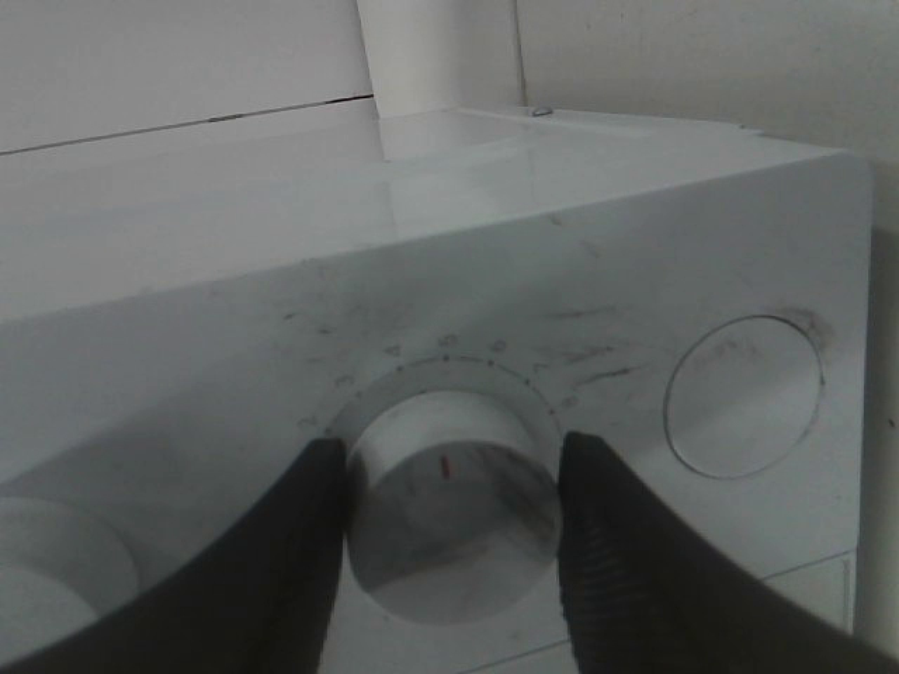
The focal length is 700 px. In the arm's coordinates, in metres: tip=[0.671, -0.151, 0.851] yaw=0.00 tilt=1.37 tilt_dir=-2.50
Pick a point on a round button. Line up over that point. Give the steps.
Round button: at (745, 389)
Going straight down, the gripper lands at: (450, 492)
Error right in the picture ≈ -0.009 m, after correcting for the viewing angle (in raw pixels, the point is right of the landing spot)
Error up in the picture ≈ -0.008 m, after correcting for the viewing angle (in raw pixels, the point is above the landing spot)
Picture right, in the arm's axes = (cos(yaw), sin(yaw)) = (cos(0.00), sin(0.00)) = (1.000, 0.000)
Picture up, in the arm's axes = (-sin(yaw), cos(yaw)) = (0.000, 1.000)
Move = error right × picture right + error up × picture up = -0.009 × (1.000, 0.000) + (-0.008) × (0.000, 1.000) = (-0.009, -0.008) m
Target = tip + move = (0.671, -0.151) + (-0.009, -0.008) = (0.662, -0.159) m
Length of the move = √((-0.009)² + (-0.008)²) = 0.012 m
Lined up before moving (within 0.02 m)? 0.012 < 0.02, so yes
